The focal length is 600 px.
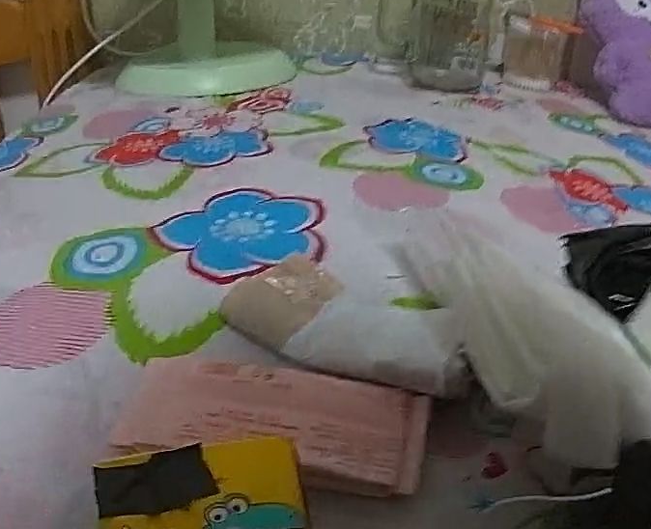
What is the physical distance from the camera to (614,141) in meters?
0.47

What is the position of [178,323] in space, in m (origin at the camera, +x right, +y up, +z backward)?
(-0.056, -0.022, -0.220)

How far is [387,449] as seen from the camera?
0.531 feet

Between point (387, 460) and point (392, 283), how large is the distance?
0.10 metres

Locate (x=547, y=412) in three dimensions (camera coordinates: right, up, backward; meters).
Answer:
(0.054, -0.034, -0.134)

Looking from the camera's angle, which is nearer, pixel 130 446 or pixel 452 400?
pixel 130 446

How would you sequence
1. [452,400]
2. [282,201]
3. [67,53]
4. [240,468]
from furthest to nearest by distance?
[67,53] → [282,201] → [452,400] → [240,468]

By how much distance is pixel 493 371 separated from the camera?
14.6cm

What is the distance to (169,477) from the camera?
129 mm

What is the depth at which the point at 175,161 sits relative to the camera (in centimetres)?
36.5

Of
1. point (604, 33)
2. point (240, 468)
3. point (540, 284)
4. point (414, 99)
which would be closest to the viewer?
point (240, 468)

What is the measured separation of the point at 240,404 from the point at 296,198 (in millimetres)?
164

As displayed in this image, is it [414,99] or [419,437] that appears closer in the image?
[419,437]

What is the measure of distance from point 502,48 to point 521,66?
35 mm

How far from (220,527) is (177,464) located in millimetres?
21

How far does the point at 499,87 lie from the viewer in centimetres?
59.0

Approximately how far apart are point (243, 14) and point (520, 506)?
617 millimetres

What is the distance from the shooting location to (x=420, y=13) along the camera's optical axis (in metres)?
0.51

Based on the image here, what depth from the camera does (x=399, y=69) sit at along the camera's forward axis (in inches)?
24.20

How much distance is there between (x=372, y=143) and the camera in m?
0.40

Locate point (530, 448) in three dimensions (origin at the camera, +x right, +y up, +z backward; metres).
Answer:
(0.066, -0.055, -0.173)

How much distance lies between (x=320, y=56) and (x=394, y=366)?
21.18 inches
